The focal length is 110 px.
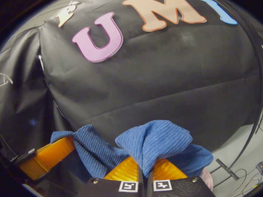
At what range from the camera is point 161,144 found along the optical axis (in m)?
0.100

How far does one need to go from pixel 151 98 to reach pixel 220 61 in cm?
39.7

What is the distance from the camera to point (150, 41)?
38.5 centimetres

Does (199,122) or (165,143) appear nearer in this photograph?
(165,143)

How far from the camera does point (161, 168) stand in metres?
0.085

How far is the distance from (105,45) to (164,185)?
54.9cm

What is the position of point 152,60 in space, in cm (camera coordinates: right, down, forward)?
(8.2, -18.4, 41.8)

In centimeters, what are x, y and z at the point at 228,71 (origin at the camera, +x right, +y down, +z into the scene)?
(45.6, -16.7, 33.5)

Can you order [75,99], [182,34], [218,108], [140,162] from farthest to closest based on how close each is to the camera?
1. [75,99]
2. [218,108]
3. [182,34]
4. [140,162]

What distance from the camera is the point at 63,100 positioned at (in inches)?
23.14

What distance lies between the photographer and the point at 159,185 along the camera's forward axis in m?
0.052

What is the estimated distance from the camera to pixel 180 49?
0.370 meters

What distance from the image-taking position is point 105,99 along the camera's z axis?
0.529 m

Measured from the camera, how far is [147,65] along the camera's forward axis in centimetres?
43.1

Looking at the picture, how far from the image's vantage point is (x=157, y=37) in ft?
1.221

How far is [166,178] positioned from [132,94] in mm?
438

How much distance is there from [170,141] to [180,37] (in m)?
0.458

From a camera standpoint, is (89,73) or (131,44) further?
(89,73)

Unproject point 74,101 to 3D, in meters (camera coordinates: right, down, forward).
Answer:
(-0.350, 0.015, 0.579)

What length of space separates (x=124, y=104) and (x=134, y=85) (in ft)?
0.404

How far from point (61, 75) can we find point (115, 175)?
679 millimetres

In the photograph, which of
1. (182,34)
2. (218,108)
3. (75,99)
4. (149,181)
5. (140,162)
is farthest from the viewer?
(75,99)
